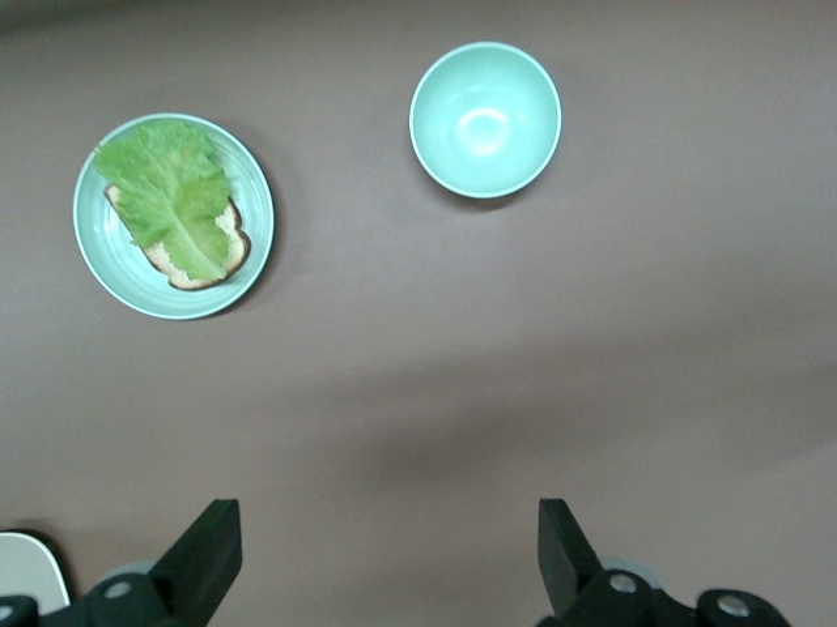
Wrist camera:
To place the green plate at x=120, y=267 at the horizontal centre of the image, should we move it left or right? right
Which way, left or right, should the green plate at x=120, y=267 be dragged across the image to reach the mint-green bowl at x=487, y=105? right
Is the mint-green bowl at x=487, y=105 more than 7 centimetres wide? Yes
